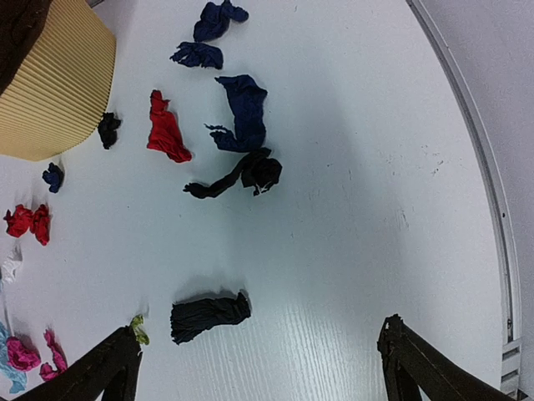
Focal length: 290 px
Hooking the yellow bin at (54, 102) and towing it rightward across the picture would take it which way, toward the centre or away from the centre?
Toward the centre.
If the robot was trying to centre the yellow bin at (54, 102), did its aim overshoot to the right?
Yes.
